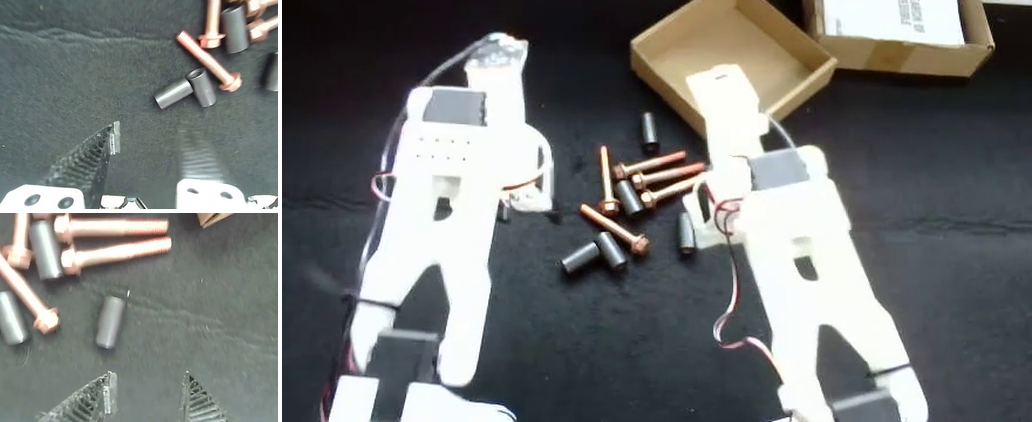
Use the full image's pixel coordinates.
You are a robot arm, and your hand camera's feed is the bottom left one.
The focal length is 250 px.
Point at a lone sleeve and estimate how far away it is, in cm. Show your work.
Pixel: (110, 321)
Opposite edges: (102, 347), (116, 296)
Size in the image = √((116 - 102)² + (347 - 296)²) = 53 px
Actual size ≈ 4.1 cm
Distance = focal length · actual size / size in the image = 250 · 4.1 / 53 = 19.3 cm
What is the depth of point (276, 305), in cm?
19.0
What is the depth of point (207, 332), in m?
0.196
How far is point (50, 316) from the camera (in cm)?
18.6
